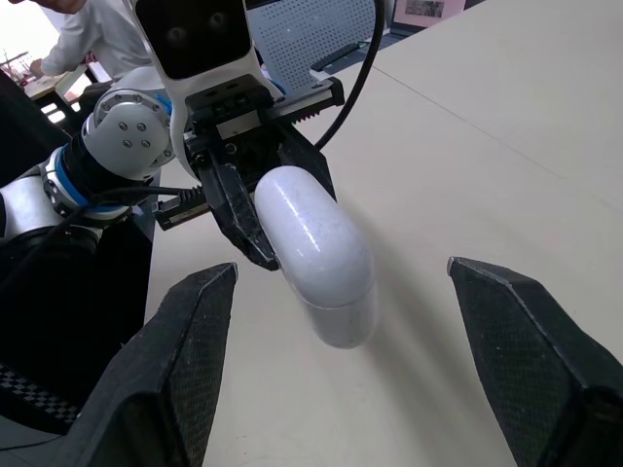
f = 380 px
**Do you know how wide the case is (m)?**
About 0.022 meters.

**What's the distance to the case from the camera position (m)?**
0.088 meters or so.

